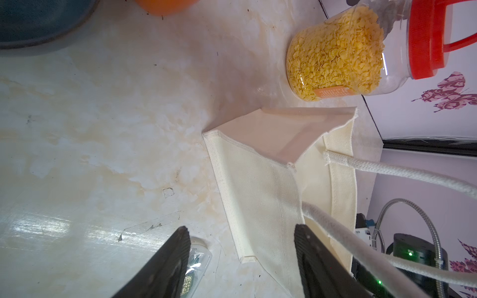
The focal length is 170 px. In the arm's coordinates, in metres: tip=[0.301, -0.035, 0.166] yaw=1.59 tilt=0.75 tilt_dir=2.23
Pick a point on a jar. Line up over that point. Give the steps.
Jar: at (381, 44)
Where the gripper would land: (169, 179)
Offset right in the picture ≈ 0.239 m
Offset up in the picture ≈ 0.169 m
Picture right, in the arm's axes = (cos(yaw), sin(yaw)) = (cos(1.59), sin(1.59)) = (-0.019, 1.000)
Picture up, in the arm's axes = (-sin(yaw), cos(yaw)) = (-1.000, -0.019)
Move = offset right × picture right + offset up × picture up = 0.239 × (-0.019, 1.000) + 0.169 × (-1.000, -0.019) = (-0.174, 0.236) m
Target = tip + move = (0.301, -0.035) + (-0.174, 0.236) = (0.127, 0.201) m
Length of the move = √((-0.174)² + 0.236²) = 0.293 m
Lined up already (within 0.02 m)? 0.293 ≥ 0.02, so no
